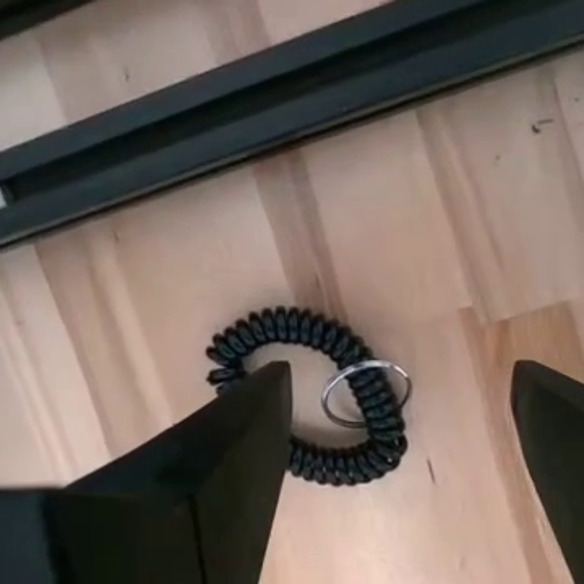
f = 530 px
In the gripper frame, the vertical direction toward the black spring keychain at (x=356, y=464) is down.
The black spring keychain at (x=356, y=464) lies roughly 5 centimetres from the fingertips.
